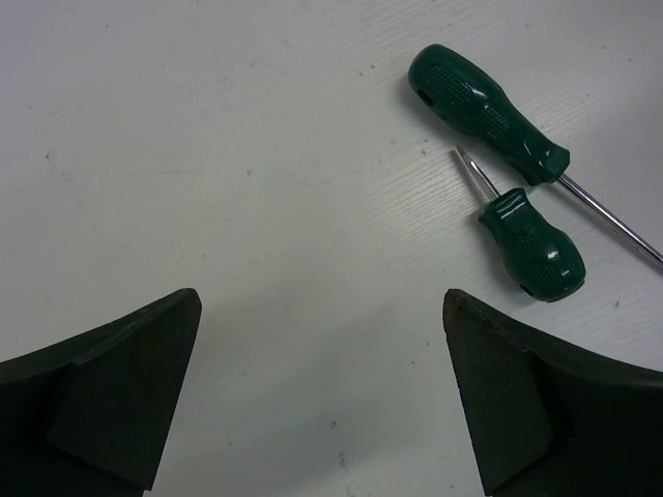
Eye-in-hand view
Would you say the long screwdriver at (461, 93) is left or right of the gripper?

Right

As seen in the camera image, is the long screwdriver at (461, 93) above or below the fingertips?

Above

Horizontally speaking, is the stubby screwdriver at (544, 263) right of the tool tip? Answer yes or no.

Yes

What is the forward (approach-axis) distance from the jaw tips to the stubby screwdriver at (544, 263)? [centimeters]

Approx. 3.9 cm

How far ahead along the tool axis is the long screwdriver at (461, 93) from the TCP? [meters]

Approx. 0.107 m

